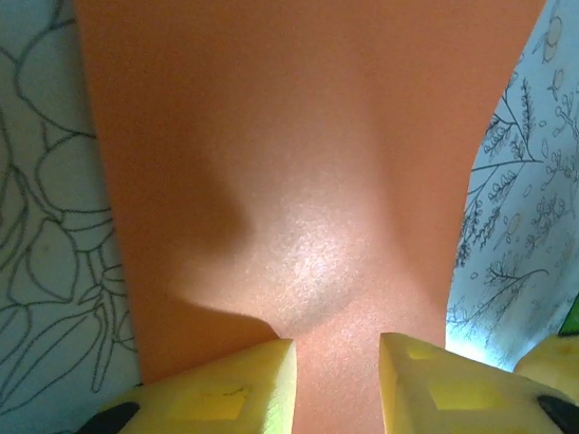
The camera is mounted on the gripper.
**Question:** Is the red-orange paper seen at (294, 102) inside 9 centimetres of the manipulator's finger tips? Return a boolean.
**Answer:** True

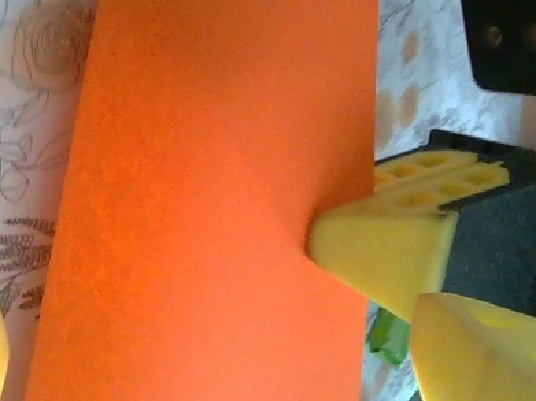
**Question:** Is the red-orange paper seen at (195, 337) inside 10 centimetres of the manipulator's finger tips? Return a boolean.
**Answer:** True

